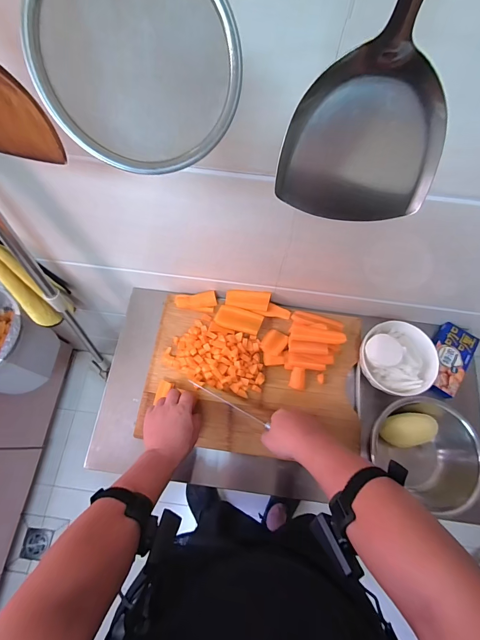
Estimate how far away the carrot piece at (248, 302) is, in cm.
72.4
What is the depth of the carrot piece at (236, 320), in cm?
71.7
